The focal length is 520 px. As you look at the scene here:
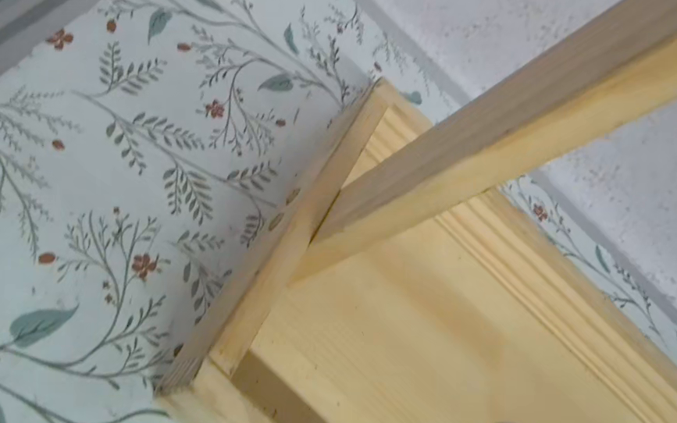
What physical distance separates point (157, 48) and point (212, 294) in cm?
15.5

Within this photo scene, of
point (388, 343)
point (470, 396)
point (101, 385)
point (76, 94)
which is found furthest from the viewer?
point (470, 396)

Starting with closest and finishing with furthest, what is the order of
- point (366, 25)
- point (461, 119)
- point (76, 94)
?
point (461, 119) < point (76, 94) < point (366, 25)

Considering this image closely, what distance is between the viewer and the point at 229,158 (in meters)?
0.330

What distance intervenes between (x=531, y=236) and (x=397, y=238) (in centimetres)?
9.0

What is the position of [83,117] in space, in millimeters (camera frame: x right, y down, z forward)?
(-149, -51, 281)

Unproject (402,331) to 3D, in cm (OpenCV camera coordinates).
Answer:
(3.7, 7.1, 35.7)

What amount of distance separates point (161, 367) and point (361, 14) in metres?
0.323

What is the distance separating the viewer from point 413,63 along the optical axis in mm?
473

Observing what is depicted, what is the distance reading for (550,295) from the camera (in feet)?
1.358

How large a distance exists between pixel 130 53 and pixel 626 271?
48.0 centimetres

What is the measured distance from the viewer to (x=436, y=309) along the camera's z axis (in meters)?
0.380

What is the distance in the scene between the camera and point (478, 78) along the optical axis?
522 millimetres

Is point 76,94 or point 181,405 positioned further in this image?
point 76,94

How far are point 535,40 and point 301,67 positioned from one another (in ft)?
0.712

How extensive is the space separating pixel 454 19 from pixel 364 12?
89 millimetres

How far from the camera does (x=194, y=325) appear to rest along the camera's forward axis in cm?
28.4

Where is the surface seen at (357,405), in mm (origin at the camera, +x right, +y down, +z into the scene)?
(7, 104, 321)

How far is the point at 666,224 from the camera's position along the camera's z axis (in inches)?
21.90

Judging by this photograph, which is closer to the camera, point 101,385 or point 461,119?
point 461,119

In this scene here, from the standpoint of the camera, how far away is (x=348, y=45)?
431mm

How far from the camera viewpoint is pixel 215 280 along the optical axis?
0.982 ft

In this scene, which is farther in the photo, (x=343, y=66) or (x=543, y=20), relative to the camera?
(x=543, y=20)
